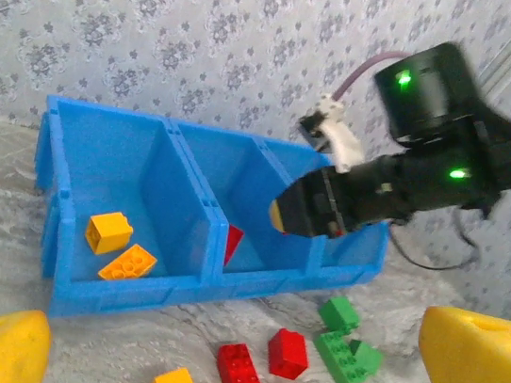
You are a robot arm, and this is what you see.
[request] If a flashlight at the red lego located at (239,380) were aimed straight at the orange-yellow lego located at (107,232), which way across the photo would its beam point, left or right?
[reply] Left.
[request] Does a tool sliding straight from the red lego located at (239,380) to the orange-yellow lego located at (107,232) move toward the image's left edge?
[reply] Yes.
